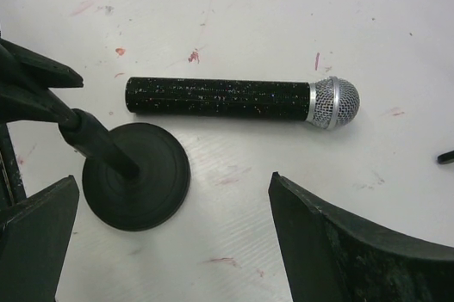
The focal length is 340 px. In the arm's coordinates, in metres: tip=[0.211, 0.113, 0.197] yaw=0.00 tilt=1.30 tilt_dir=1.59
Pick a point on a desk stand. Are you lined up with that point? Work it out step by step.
Desk stand: at (137, 179)
Where the gripper would land, going straight down: (199, 243)
Gap right in the picture ~ -0.058 m
Gap up in the picture ~ 0.061 m
Picture right, in the arm's axes = (cos(yaw), sin(yaw)) = (cos(0.00), sin(0.00)) = (1.000, 0.000)
Picture up, in the arm's axes = (-sin(yaw), cos(yaw)) = (0.000, 1.000)
Move = gap right * picture right + gap up * picture up = -0.058 * (1.000, 0.000) + 0.061 * (0.000, 1.000) = (-0.058, 0.061) m
Goal = tip + move = (0.211, 0.113) + (-0.058, 0.061) = (0.153, 0.174) m
Length of the move = sqrt((-0.058)**2 + 0.061**2) = 0.084 m
Lined up (within 0.02 m)? 0.084 >= 0.02, so no
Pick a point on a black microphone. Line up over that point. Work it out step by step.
Black microphone: at (219, 96)
Where the gripper would land, going straight down: (199, 243)
Gap right in the picture ~ 0.026 m
Gap up in the picture ~ 0.134 m
Picture right, in the arm's axes = (cos(yaw), sin(yaw)) = (cos(0.00), sin(0.00)) = (1.000, 0.000)
Picture up, in the arm's axes = (-sin(yaw), cos(yaw)) = (0.000, 1.000)
Move = gap right * picture right + gap up * picture up = 0.026 * (1.000, 0.000) + 0.134 * (0.000, 1.000) = (0.026, 0.134) m
Goal = tip + move = (0.211, 0.113) + (0.026, 0.134) = (0.237, 0.247) m
Length of the move = sqrt(0.026**2 + 0.134**2) = 0.136 m
Lined up already (within 0.02 m)? 0.136 >= 0.02, so no
